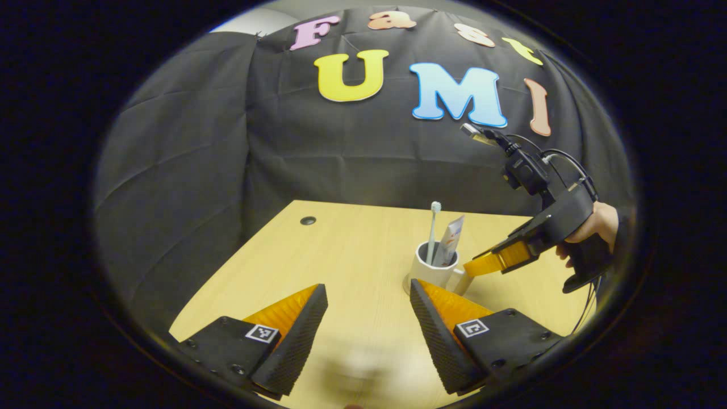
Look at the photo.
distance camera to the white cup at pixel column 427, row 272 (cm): 29
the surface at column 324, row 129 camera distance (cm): 68
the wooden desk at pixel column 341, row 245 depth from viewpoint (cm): 50
